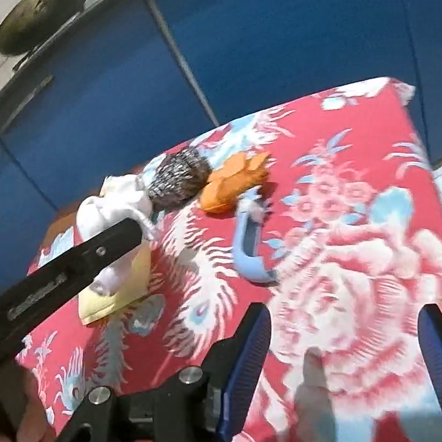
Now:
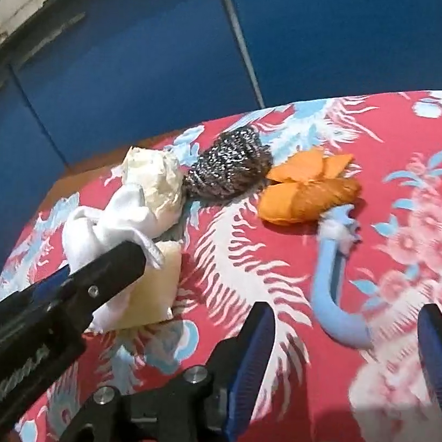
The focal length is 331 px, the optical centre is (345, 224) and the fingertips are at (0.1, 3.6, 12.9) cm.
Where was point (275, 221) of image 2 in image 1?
[212, 210]
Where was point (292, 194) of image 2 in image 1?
[217, 186]
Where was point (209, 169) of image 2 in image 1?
[163, 182]
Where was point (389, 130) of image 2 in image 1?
[301, 126]
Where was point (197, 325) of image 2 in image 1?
[164, 295]
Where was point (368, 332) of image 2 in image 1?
[274, 273]
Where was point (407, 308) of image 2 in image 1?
[302, 251]
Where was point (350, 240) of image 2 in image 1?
[261, 211]
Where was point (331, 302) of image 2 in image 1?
[246, 256]
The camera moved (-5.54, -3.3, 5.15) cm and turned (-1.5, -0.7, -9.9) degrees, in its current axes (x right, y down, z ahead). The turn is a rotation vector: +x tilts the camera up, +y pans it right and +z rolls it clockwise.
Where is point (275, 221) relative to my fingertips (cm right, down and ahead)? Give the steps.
Same point in image 1: (212, 210)
Lens distortion: too large to triangulate
Depth by eye: about 18.9 cm
Right of the camera = (x - centre x) * depth / focal length = (275 - 345) * 18.9 / 331 = -4.0 cm
Down from the camera = (y - centre y) * depth / focal length = (221 - 224) * 18.9 / 331 = -0.2 cm
From the fingertips = (right, down, depth) - fingertips = (-4.0, -0.2, 18.9) - (0.1, 3.6, 12.9) = (-4.1, -3.8, 6.0) cm
Would the fingertips close on that exact spot? no
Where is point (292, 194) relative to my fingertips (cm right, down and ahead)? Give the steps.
Same point in image 1: (217, 186)
Lens distortion: too large to triangulate
Depth by eye: about 17.7 cm
Right of the camera = (x - centre x) * depth / focal length = (292 - 345) * 17.7 / 331 = -2.8 cm
Down from the camera = (y - centre y) * depth / focal length = (194 - 224) * 17.7 / 331 = -1.6 cm
From the fingertips = (right, down, depth) - fingertips = (-2.8, -1.6, 17.7) - (0.1, 3.6, 12.9) = (-2.9, -5.2, 4.8) cm
Would the fingertips close on that exact spot? no
